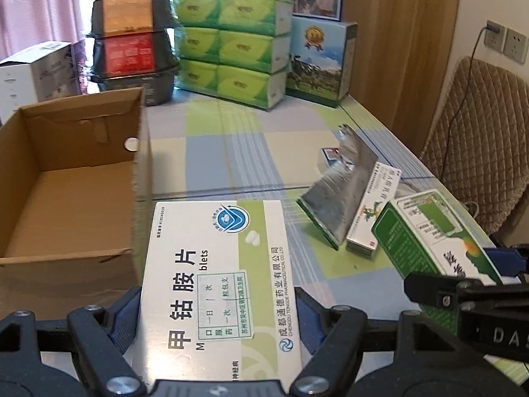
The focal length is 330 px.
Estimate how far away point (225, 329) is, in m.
0.116
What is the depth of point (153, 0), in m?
0.552
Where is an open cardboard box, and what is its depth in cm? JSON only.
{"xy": [51, 199], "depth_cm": 45.2}
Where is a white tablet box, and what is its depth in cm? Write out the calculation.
Location: (220, 281)
Edges: (142, 291), (294, 295)
Size in pixels = √((294 - 142)² + (295 - 291)²) = 152 px
True size ≈ 6.1 cm
Distance = focal length × true size / size in pixels = 330 × 6.1 / 152 = 13.2 cm
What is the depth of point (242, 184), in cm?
48.6
